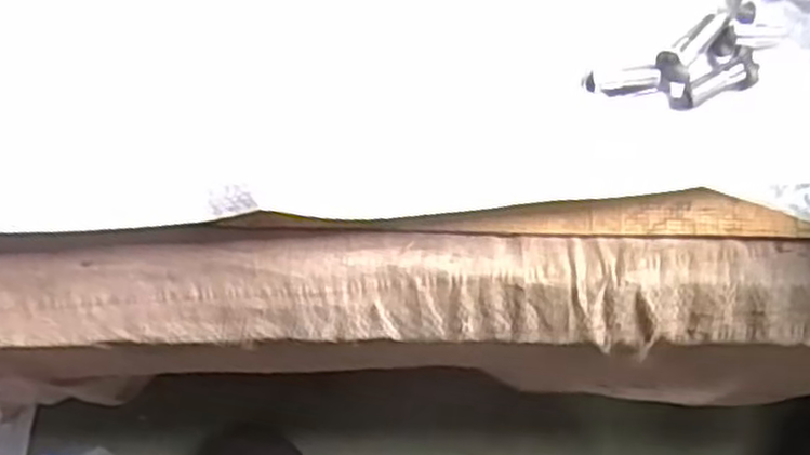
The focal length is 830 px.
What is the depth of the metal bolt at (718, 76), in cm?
38.7
